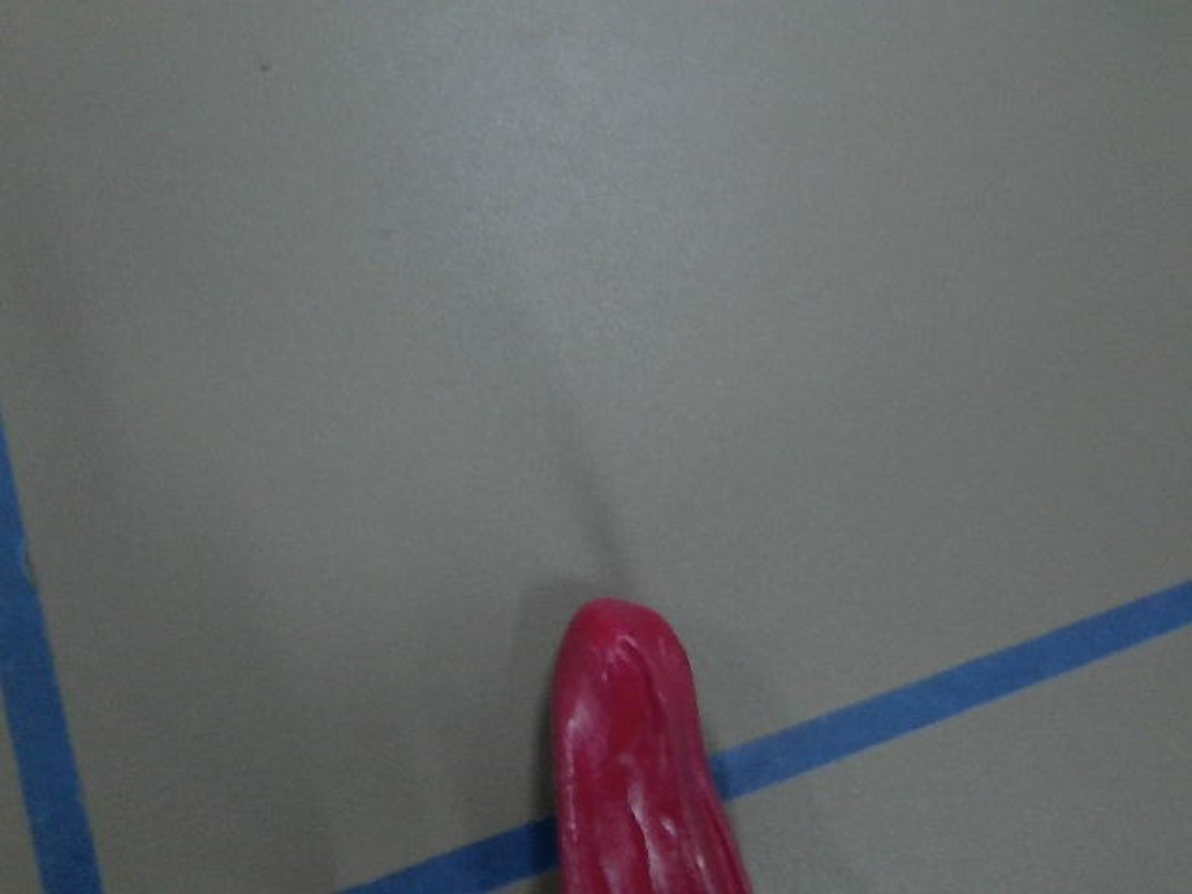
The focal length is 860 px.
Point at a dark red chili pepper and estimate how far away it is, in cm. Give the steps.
Pixel: (643, 824)
Edges: (554, 755), (703, 744)
Size in the image = sqrt((703 - 554)**2 + (755 - 744)**2) = 149 px
Actual size ~ 2.8 cm
Depth = focal length * actual size / size in the image = 860 * 2.8 / 149 = 16.2 cm
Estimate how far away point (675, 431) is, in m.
0.201
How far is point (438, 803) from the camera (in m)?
0.175
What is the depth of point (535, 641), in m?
0.185
